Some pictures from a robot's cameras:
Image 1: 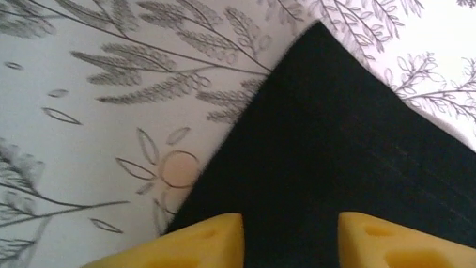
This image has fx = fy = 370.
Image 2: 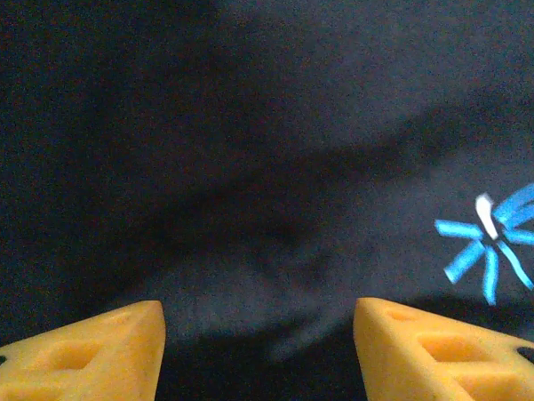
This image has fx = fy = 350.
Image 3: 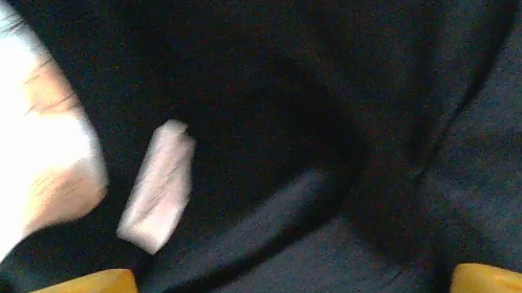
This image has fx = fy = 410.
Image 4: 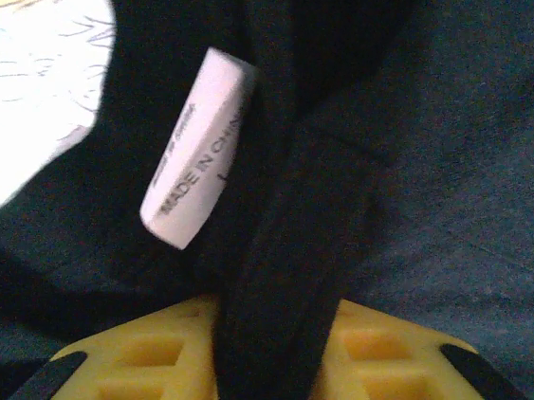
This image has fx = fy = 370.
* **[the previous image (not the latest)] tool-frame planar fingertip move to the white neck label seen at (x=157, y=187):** left: 4.2 centimetres / up: 0.1 centimetres
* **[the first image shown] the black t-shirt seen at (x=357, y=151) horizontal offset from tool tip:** right: 2.1 centimetres
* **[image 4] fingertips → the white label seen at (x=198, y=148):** 4.5 centimetres
